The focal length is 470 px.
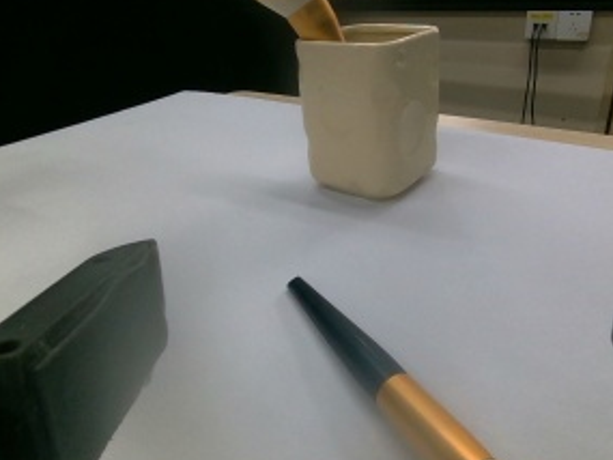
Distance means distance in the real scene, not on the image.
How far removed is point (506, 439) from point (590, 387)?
0.044m

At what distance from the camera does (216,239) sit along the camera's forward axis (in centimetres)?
31.1

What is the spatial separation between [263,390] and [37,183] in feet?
1.134

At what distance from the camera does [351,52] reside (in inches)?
11.20

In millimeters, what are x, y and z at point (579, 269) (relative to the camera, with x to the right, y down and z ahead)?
(146, 21, 238)

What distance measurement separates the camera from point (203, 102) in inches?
25.53

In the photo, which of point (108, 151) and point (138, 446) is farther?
point (108, 151)

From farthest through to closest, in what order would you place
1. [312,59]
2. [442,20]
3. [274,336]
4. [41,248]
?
[442,20] → [41,248] → [312,59] → [274,336]

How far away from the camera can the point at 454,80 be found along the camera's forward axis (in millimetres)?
1481

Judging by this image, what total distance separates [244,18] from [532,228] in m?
1.183

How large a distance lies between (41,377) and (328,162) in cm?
29.4

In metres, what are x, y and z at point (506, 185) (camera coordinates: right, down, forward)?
(0.147, -0.032, 0.331)

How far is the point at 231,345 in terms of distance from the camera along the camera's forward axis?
0.223 metres

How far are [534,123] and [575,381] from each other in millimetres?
1415

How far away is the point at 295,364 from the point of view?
0.679 feet

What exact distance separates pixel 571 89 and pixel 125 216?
135.9 cm

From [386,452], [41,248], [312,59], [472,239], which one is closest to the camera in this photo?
[386,452]

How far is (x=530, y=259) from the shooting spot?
9.92 inches

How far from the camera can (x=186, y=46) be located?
1.140 meters

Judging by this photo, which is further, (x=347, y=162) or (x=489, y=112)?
(x=489, y=112)

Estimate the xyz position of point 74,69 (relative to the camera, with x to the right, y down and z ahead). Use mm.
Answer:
(-457, -319, 959)

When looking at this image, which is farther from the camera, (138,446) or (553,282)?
(553,282)

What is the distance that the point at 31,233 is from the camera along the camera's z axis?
0.350 m
